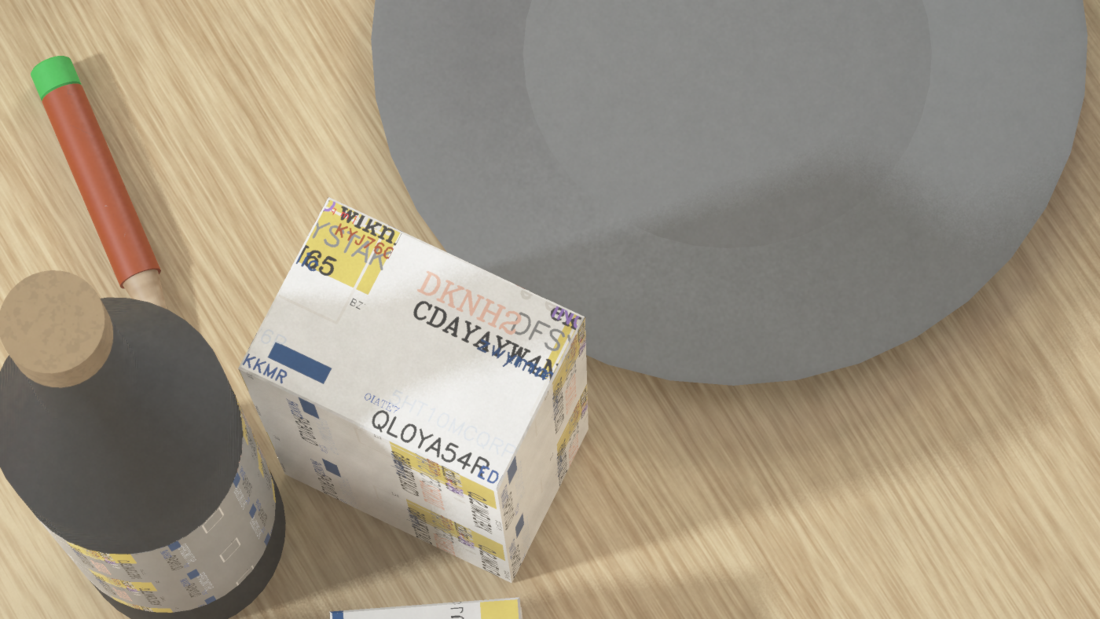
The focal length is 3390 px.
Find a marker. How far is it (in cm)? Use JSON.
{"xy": [98, 179], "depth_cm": 126.0}
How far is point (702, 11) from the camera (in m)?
1.286
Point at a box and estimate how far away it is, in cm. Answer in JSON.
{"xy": [420, 388], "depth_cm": 108.5}
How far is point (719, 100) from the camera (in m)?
1.277
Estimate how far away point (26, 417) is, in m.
1.025
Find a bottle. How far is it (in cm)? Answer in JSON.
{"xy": [134, 452], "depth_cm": 102.5}
